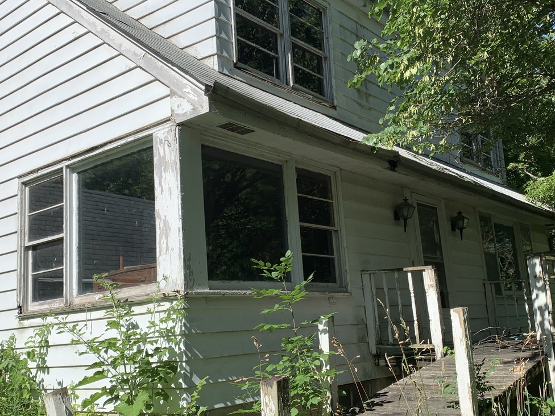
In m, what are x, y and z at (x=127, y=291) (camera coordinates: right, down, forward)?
(-1.47, 0.81, 6.03)

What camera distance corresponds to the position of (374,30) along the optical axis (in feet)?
35.9

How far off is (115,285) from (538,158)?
18.8 metres

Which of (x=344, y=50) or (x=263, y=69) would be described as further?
(x=344, y=50)

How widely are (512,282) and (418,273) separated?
3.91 metres

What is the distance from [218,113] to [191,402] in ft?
8.20

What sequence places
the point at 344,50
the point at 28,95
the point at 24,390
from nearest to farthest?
1. the point at 24,390
2. the point at 28,95
3. the point at 344,50

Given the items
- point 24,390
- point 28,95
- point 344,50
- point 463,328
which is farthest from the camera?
point 344,50

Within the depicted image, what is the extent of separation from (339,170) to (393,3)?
2129 mm

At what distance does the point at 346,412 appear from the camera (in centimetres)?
596

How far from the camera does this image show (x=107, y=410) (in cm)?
607

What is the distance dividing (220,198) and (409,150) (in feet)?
15.4

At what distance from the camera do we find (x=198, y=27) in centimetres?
742

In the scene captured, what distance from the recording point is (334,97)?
923 centimetres

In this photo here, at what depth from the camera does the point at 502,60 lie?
8.61 metres

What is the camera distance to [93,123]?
6795 mm

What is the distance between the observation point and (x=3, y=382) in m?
6.21

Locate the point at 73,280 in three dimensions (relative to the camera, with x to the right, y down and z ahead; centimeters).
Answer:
(-219, 78, 663)

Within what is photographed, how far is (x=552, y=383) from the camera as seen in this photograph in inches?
260

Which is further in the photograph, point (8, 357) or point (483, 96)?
point (483, 96)

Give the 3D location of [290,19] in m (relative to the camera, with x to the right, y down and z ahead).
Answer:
(0.19, -2.73, 8.90)

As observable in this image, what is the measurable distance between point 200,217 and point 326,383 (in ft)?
6.68

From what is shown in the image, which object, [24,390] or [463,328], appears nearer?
[463,328]
